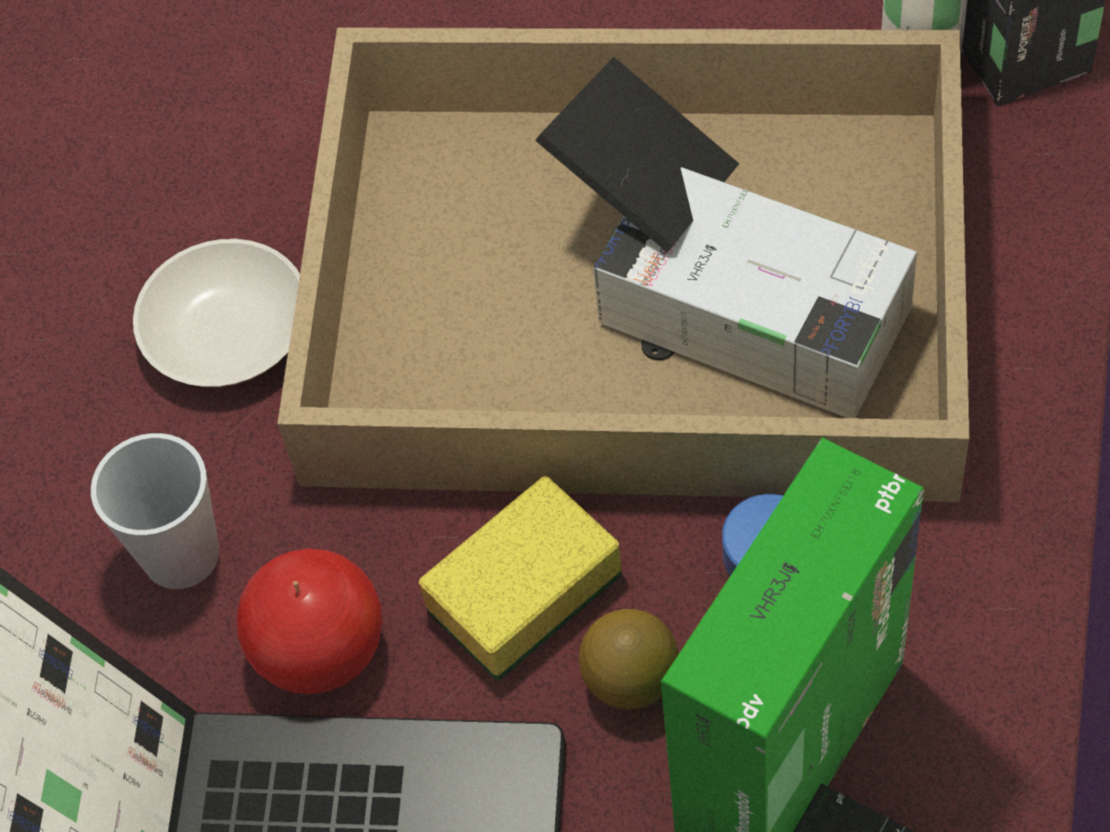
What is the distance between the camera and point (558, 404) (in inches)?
57.05

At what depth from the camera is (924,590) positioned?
136.8 centimetres

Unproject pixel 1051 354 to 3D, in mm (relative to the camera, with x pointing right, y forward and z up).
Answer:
(306, 1444, 38)

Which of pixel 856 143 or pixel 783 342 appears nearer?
pixel 783 342

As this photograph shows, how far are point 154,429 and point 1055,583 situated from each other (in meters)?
0.56

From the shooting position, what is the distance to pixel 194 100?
5.249ft

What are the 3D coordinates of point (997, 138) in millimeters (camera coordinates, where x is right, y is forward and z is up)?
(289, 1532, 182)

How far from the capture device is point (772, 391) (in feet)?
4.73

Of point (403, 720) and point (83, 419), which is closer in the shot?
point (403, 720)

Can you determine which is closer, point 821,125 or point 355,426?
point 355,426

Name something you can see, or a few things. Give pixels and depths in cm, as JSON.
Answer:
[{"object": "cup", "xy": [155, 498], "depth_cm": 140.3}, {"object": "tile", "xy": [635, 151], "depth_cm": 144.1}]

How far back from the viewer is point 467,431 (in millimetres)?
1364

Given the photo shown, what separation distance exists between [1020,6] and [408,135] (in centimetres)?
40.8

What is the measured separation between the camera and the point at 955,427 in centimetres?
133.7

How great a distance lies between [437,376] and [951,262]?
1.066 ft

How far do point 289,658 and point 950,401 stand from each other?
40.3 centimetres

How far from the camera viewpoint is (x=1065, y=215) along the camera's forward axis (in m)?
1.50

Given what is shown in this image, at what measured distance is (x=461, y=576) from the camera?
1351 millimetres
